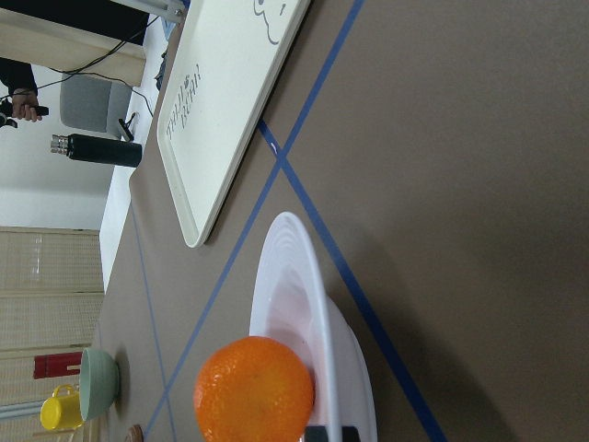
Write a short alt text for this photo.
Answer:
An orange in a pale dish on a brown table marked with blue lines.
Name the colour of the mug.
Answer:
Yellow
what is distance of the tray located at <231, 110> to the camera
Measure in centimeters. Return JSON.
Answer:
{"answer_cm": 44.8}
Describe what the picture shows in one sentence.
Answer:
A tilted view of a brown tabletop with blue lines shows an orange fruit in a pale dish, a white tray with writing on it, a yellow mug and a pale green container, with a dark bottle and a person's hand in the background.
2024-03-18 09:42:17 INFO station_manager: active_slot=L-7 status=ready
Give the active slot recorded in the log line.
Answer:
L-7
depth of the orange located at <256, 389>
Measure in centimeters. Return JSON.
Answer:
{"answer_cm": 20.0}
